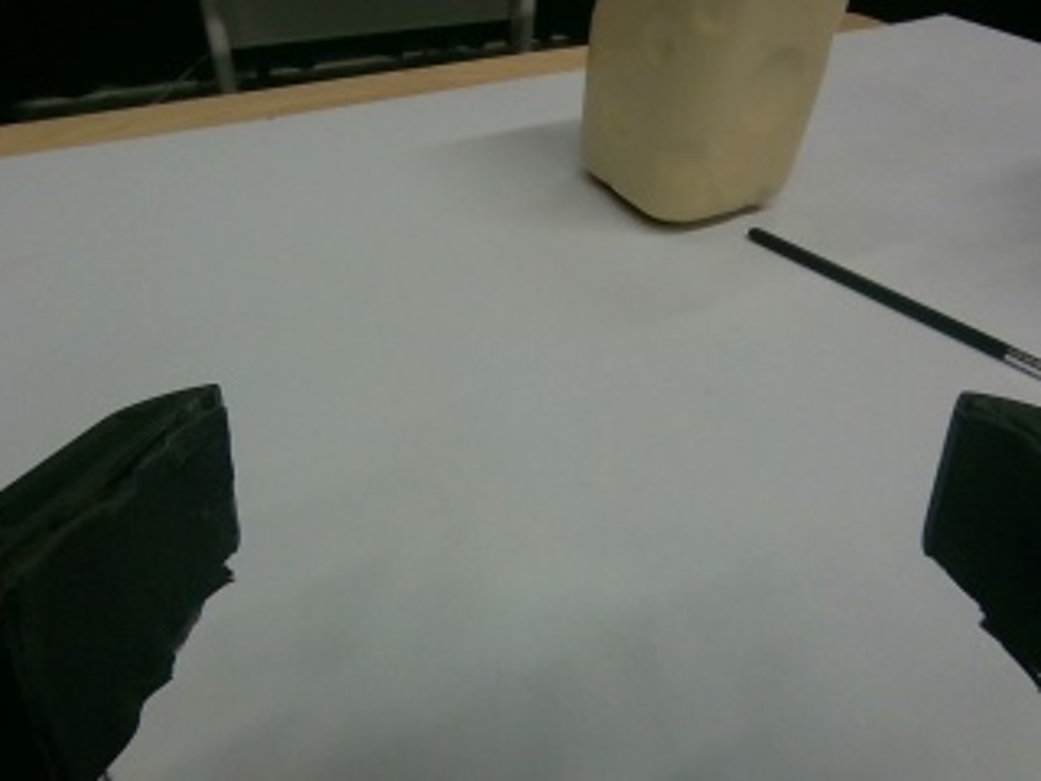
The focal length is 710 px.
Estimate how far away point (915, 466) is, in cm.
22.5
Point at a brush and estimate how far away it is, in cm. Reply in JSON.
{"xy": [935, 317], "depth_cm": 28.4}
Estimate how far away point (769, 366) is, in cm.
25.8
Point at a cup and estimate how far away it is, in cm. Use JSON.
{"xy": [704, 99], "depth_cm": 27.8}
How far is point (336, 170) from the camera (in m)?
0.352
